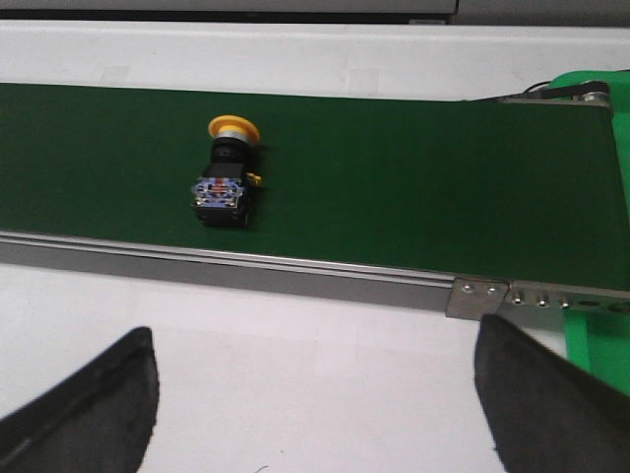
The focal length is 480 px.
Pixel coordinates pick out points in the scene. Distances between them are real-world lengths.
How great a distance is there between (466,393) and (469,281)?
0.087 metres

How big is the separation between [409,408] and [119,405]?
286mm

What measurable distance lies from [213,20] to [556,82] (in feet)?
1.253

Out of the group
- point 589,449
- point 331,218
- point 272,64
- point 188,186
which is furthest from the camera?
point 272,64

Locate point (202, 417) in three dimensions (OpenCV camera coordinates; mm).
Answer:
(-80, 139, 354)

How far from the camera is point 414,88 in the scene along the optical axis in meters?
0.490

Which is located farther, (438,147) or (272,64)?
(272,64)

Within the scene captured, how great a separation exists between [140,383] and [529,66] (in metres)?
0.497

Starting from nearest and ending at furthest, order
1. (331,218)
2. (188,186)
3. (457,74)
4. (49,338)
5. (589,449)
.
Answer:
(589,449), (331,218), (188,186), (49,338), (457,74)

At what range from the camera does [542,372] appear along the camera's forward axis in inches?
3.38

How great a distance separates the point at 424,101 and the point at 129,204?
0.795 feet

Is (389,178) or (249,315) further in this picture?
(249,315)

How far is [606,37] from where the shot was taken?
19.43 inches

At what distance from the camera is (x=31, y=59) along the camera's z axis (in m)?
0.572

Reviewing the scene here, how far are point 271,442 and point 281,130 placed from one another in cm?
23.2

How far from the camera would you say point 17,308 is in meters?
0.412

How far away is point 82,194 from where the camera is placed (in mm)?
376

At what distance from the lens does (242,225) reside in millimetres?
345

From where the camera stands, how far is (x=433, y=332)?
36.6 centimetres

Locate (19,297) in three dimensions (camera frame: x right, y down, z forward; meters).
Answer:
(-0.250, 0.061, 0.417)

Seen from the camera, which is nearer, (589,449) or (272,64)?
(589,449)

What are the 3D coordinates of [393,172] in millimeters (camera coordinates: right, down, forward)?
(60, -38, 357)

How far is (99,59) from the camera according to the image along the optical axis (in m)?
0.561
